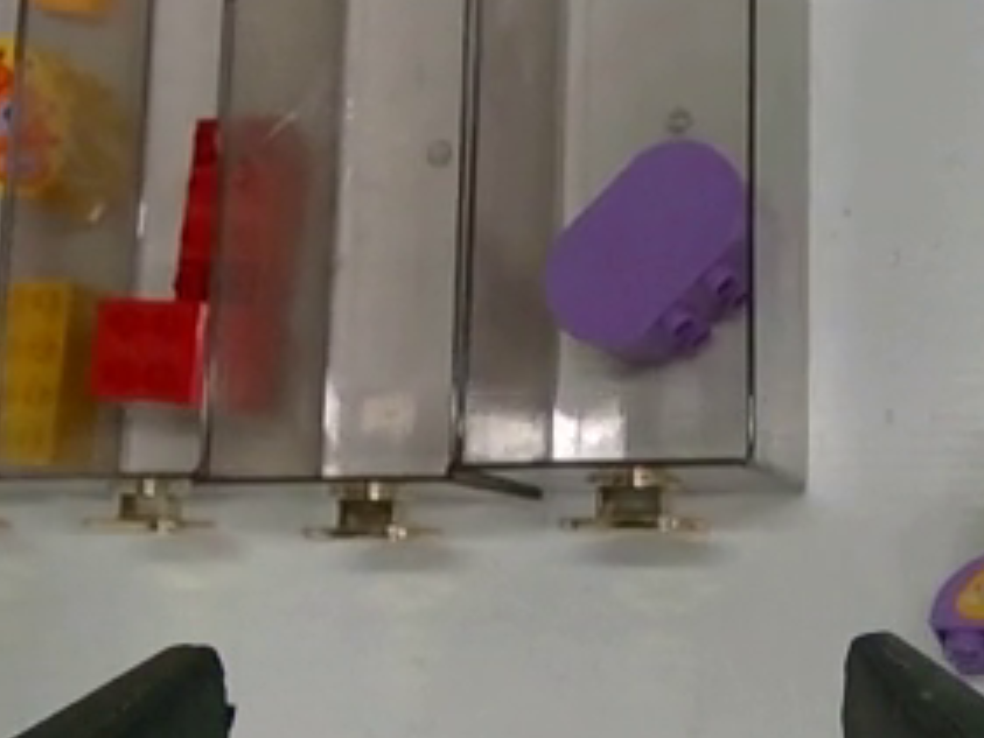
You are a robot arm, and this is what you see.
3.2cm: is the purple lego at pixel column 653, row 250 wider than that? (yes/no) yes
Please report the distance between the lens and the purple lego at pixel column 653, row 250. approx. 0.372m
